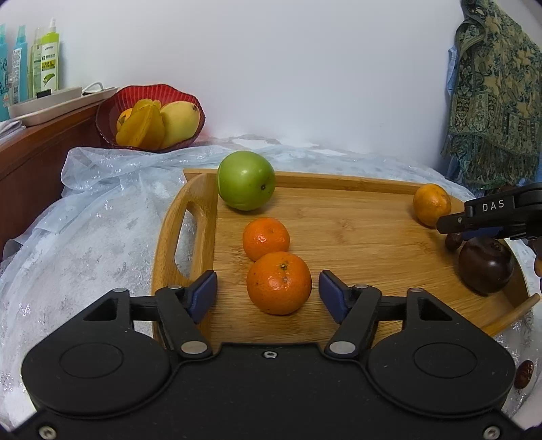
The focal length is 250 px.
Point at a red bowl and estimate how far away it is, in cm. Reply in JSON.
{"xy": [112, 112], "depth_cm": 39.4}
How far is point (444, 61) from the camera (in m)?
0.516
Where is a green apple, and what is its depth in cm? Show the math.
Location: (245, 184)
Opposite edges: (246, 151), (246, 211)
Size in pixels = 211 - 151 = 60 px
Actual size: about 5.8 cm
Depth = focal length * actual size / size in pixels = 250 * 5.8 / 60 = 24.2 cm
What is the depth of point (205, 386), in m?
0.046
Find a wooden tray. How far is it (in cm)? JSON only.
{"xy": [356, 230], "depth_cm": 24.9}
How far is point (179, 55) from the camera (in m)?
0.486
